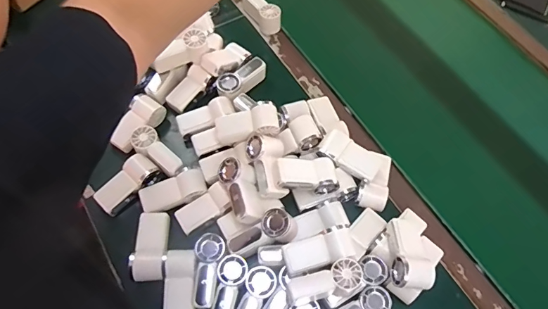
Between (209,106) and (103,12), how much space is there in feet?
1.06

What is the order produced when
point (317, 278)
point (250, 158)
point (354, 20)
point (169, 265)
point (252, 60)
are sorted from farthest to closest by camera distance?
1. point (354, 20)
2. point (252, 60)
3. point (250, 158)
4. point (169, 265)
5. point (317, 278)

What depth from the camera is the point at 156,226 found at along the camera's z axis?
21.77 inches

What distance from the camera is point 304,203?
22.61 inches

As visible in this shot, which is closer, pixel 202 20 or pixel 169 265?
pixel 169 265

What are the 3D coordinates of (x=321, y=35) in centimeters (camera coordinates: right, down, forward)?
(13.8, -34.7, 117.7)

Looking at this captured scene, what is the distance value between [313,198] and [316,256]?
0.10 meters

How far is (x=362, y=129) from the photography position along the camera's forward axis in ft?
2.23

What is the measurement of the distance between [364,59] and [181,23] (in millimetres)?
902

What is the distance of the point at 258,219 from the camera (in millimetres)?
540

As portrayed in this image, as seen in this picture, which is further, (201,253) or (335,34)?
(335,34)

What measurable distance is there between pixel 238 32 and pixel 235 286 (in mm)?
457

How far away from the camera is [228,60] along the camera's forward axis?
2.194 ft

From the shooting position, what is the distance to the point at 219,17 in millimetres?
759

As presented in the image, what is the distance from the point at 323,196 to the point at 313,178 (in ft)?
0.14

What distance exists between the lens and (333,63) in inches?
47.59

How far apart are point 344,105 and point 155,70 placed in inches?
12.58

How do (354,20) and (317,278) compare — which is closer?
(317,278)

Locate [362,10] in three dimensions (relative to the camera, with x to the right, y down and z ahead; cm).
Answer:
(24.6, -39.8, 111.5)

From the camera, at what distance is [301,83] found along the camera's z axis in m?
0.71

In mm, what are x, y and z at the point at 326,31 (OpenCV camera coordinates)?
(154, -357, 1168)

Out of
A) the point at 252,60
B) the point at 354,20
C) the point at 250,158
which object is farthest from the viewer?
the point at 354,20

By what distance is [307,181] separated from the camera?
0.54m
